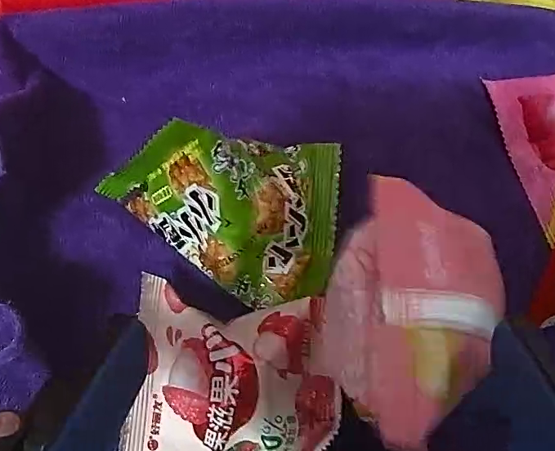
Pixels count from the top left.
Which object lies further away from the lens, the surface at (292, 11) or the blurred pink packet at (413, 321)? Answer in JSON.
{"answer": "surface at (292, 11)"}
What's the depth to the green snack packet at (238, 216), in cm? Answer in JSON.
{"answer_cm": 15.3}
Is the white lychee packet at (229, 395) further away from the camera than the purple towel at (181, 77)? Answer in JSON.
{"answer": false}
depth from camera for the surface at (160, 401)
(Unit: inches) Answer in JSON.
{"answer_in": 6.2}
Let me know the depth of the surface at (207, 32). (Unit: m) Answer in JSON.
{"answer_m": 0.208}
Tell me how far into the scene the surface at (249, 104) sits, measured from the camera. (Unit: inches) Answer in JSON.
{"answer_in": 8.6}
